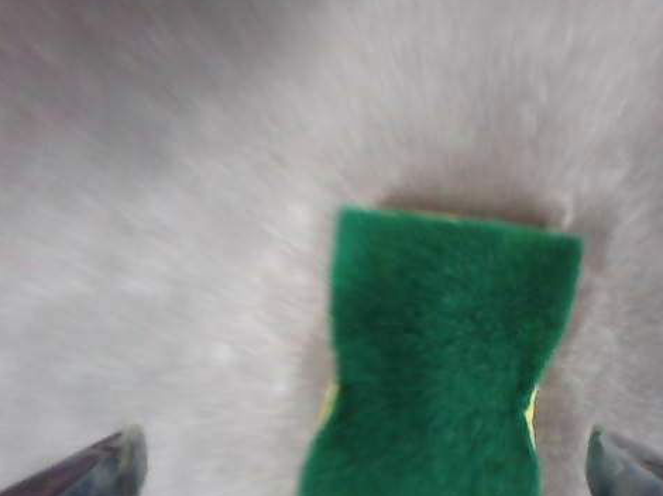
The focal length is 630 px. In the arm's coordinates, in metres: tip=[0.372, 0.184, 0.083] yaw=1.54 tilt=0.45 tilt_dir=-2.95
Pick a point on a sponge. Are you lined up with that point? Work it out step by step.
Sponge: at (436, 393)
Going straight down, the gripper lands at: (383, 426)
Gap right in the image ≈ 0.015 m
Gap up in the image ≈ 0.009 m
Image right, in the arm's axes = (cos(yaw), sin(yaw)) = (cos(1.54), sin(1.54)) = (0.031, 1.000)
Image up, in the arm's axes = (-sin(yaw), cos(yaw)) = (-1.000, 0.031)
Move = gap right · image right + gap up · image up = 0.015 · (0.031, 1.000) + 0.009 · (-1.000, 0.031) = (-0.009, 0.015) m
Goal = tip + move = (0.372, 0.184) + (-0.009, 0.015) = (0.363, 0.199) m
Length of the move = √((-0.009)² + 0.015²) = 0.017 m
Lined up (within 0.02 m)? 0.017 < 0.02, so yes
